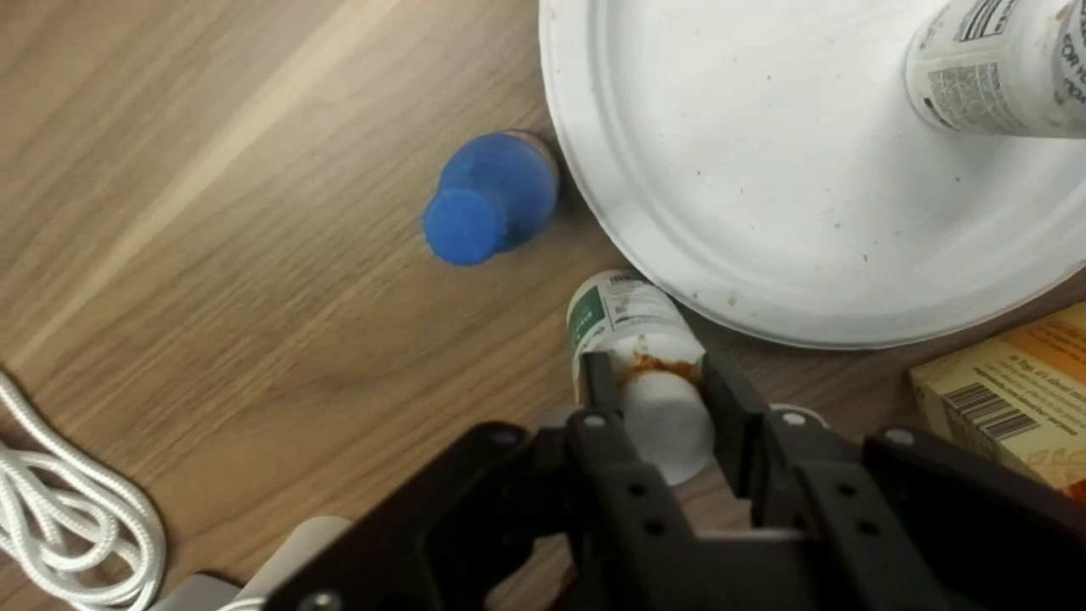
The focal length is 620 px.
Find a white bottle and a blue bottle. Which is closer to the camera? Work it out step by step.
White bottle: pixel (997, 53), depth ≈ 16.5 cm
Blue bottle: pixel (495, 198), depth ≈ 12.9 cm
Comparison: 12.9 < 16.5
Closer: blue bottle
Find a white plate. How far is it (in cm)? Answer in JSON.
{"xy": [850, 230], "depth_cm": 22.9}
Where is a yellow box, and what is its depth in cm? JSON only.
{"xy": [1001, 393], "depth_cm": 20.9}
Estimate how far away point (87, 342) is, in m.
0.26
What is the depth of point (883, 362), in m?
0.25
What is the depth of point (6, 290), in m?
0.26
